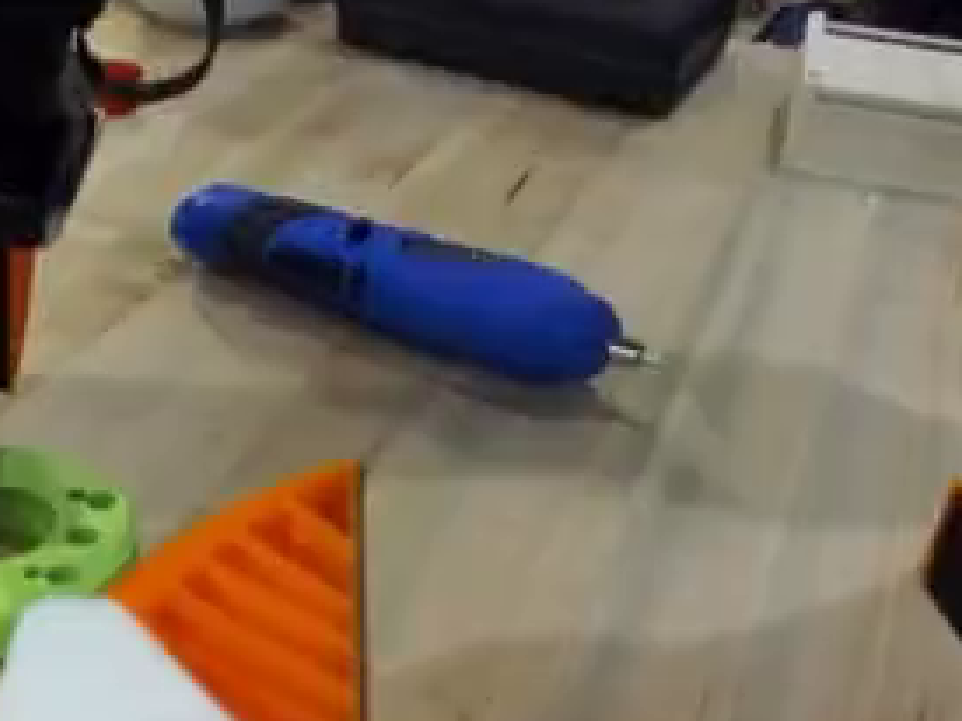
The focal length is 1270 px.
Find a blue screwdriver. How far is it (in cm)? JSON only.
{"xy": [481, 306], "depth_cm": 50.8}
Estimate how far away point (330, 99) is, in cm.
77.3
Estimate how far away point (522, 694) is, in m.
0.388
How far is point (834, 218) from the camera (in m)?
0.684
